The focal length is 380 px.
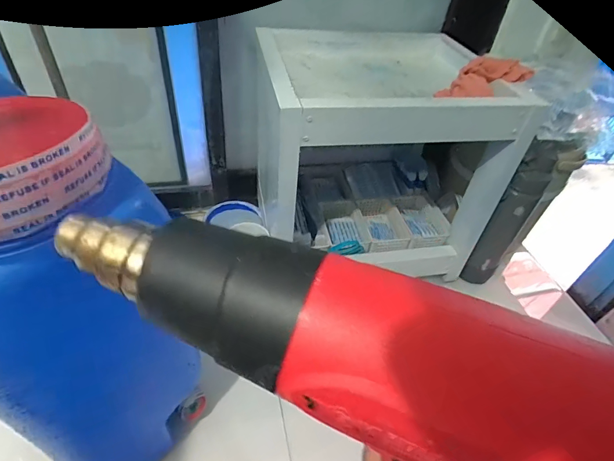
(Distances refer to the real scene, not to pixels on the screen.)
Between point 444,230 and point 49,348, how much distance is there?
0.632 m

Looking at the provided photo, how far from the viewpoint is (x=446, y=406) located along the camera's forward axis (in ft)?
0.432

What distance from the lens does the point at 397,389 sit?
134 millimetres

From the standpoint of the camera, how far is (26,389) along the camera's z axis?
0.888 ft

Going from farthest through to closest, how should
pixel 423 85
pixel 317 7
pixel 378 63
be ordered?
pixel 317 7 > pixel 378 63 > pixel 423 85

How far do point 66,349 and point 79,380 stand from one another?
3.8 centimetres

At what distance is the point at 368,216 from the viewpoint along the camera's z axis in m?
0.739

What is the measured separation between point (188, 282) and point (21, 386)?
8.04 inches

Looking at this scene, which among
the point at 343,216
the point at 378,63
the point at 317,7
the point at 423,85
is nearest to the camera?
the point at 423,85

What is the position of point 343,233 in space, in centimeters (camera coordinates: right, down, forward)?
(7.0, 0.5, 71.5)

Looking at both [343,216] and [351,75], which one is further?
[343,216]

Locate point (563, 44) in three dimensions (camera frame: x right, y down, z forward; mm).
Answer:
(474, -342, 695)

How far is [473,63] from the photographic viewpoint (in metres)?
0.584

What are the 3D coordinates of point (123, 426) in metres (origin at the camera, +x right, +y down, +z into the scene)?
(-0.173, 0.185, 0.355)

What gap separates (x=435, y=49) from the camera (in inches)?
26.50

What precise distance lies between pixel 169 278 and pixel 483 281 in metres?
0.688

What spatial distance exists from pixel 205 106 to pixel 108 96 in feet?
0.523

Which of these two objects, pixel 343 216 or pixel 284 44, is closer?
pixel 284 44

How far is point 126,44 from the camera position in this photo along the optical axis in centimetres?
58.9

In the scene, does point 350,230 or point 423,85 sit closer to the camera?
point 423,85

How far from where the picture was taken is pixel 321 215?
2.283 ft

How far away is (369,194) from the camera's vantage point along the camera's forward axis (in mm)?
765

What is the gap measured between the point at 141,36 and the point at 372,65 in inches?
14.80
